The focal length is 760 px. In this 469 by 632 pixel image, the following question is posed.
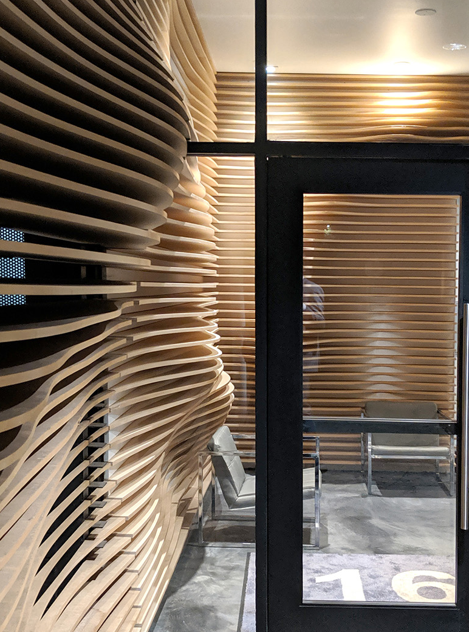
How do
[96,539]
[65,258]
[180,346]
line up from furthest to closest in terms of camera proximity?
[180,346] → [96,539] → [65,258]

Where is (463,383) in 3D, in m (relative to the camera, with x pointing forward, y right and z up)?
(3.59, 1.10, -0.32)

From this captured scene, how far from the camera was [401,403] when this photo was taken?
3.67 m

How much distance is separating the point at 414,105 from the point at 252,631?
266cm

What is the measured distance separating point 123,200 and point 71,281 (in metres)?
0.49

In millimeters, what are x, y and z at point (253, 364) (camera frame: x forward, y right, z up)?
(3688, 94, -235)

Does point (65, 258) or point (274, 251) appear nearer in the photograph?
point (65, 258)

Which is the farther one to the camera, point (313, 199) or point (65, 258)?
point (313, 199)

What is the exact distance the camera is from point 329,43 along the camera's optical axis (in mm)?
3690

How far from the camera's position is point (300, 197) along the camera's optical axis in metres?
3.68

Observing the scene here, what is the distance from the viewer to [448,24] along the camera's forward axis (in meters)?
3.67

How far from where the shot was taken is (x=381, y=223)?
3657 mm

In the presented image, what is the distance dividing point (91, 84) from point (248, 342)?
70.2 inches

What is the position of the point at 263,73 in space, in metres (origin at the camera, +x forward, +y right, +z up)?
(3.68, 0.14, 1.15)

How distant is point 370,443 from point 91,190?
7.24 feet

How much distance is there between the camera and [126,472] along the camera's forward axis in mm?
3046

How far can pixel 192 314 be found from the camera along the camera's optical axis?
3480 mm

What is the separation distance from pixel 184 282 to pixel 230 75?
1030mm

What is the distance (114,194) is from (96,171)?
17cm

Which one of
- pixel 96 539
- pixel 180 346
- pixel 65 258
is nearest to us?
pixel 65 258

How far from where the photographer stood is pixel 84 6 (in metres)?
2.18

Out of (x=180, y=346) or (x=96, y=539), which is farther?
(x=180, y=346)

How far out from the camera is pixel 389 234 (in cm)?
366
